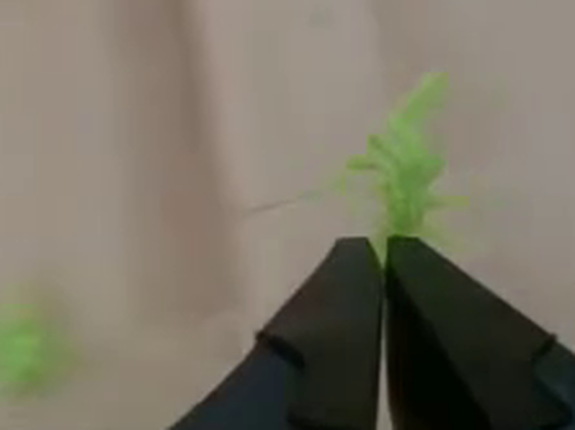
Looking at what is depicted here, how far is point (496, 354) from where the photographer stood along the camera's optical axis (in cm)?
7.4

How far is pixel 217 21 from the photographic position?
0.734 ft

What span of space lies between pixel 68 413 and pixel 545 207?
0.415ft

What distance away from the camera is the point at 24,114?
239 millimetres

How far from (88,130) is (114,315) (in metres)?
0.052

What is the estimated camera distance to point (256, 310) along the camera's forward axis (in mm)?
205

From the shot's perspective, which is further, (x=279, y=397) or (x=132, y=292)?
(x=132, y=292)

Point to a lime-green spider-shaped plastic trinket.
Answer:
(398, 171)

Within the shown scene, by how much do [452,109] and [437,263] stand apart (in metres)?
0.107

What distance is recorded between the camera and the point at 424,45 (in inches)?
7.99

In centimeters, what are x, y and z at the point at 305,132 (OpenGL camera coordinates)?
(0.4, 2.1, -20.9)

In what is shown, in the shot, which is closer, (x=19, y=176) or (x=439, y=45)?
(x=439, y=45)

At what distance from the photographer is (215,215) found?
213mm

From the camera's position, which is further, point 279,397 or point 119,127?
point 119,127

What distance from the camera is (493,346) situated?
7.5 centimetres

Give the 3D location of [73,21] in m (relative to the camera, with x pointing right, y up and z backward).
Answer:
(-0.062, 0.056, -0.240)

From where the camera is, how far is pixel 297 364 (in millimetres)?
72

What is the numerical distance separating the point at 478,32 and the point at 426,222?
1.88 inches
